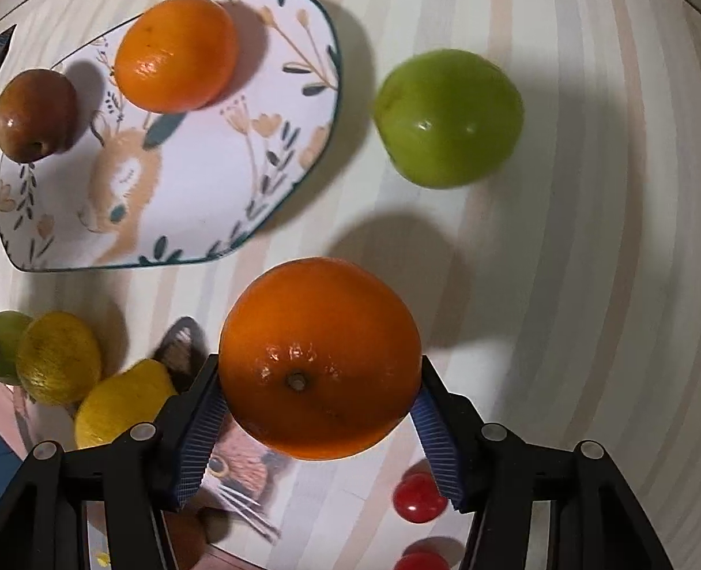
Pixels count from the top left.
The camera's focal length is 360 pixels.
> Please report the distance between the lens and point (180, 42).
11.2 cm.
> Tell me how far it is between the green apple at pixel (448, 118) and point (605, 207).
10.0 cm.
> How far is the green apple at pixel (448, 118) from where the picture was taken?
10.4 cm.
